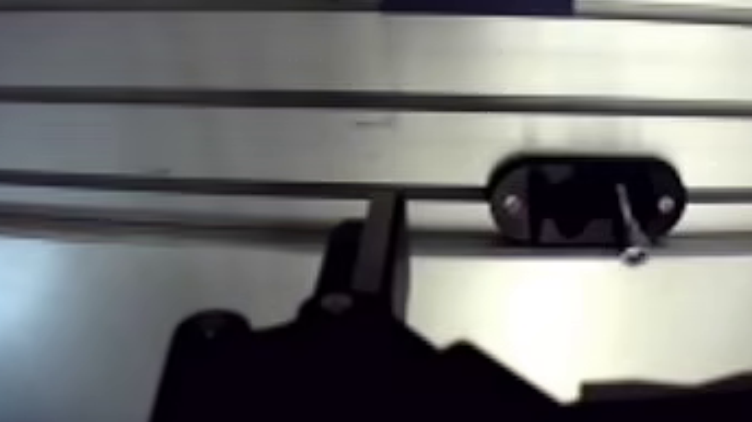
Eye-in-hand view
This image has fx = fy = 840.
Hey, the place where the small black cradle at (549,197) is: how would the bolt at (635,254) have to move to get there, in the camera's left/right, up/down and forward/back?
4.5 cm left, 3.1 cm up, 0.3 cm back
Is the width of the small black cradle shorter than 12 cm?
Yes
